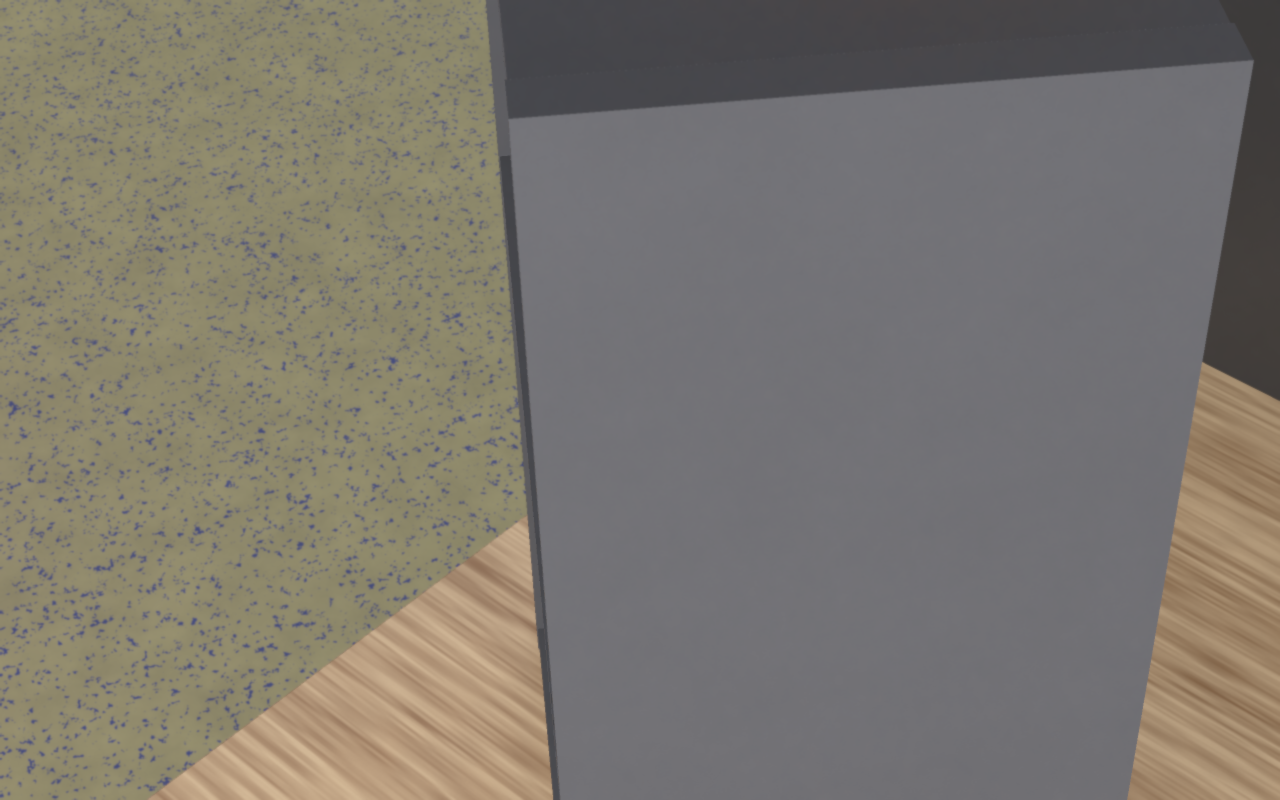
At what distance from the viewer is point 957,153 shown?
0.495 metres

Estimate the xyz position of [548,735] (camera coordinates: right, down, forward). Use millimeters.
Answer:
(-40, 147, 1050)

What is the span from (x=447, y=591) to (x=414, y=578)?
126.7cm

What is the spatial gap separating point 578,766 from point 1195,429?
2.188 ft

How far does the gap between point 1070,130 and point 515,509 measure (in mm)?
1987

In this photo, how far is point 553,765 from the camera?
1.038 metres

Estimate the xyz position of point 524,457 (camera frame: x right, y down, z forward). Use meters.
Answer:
(-0.049, 0.025, 1.026)

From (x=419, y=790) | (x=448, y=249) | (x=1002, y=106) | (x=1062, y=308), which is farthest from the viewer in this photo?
(x=448, y=249)

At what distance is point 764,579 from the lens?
1.883 feet

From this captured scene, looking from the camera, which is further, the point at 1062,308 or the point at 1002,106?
the point at 1062,308

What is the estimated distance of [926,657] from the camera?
59.8 centimetres

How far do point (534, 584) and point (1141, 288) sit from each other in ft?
1.920

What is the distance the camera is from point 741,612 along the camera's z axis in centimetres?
58.1

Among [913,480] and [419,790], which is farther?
[419,790]

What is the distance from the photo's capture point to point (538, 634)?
1095mm

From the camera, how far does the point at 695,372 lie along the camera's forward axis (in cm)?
52.8

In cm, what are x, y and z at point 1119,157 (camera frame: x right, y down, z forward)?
(10.0, -5.0, 50.0)

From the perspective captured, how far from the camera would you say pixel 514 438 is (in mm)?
2542

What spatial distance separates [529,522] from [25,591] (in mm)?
1461

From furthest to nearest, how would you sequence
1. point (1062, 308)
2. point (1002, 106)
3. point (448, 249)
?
point (448, 249) > point (1062, 308) > point (1002, 106)

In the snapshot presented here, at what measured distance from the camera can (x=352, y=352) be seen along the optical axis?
8.707 ft

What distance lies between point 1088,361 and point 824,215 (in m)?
0.077
